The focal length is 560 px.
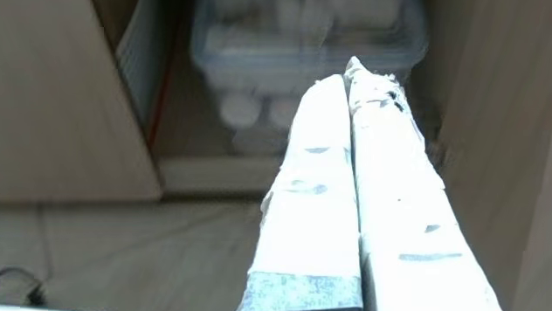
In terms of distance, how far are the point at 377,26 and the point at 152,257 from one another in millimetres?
488

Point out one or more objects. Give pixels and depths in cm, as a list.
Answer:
- tiled floor [2, 249]: 91.0 cm

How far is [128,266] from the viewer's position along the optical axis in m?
0.884

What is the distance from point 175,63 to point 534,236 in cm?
70.6

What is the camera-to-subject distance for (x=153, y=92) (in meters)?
0.941

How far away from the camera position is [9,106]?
0.704 meters

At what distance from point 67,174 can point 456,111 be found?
54.7 cm

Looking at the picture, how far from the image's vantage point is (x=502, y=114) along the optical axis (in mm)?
525

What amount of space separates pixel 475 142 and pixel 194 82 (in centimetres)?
53.6

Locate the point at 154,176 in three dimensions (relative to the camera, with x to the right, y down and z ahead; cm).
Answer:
(-17.5, 3.0, 83.3)

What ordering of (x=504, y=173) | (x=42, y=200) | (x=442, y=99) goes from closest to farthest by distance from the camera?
(x=504, y=173) < (x=442, y=99) < (x=42, y=200)

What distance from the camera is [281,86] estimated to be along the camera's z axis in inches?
29.41

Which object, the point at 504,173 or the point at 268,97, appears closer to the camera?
the point at 504,173

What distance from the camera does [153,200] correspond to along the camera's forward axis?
37.09 inches

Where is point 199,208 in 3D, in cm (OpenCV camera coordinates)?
(-12.2, 8.5, 92.9)

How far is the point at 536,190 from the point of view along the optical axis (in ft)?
1.576

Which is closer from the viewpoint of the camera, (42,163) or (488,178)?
(488,178)

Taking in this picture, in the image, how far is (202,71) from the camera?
2.396 feet
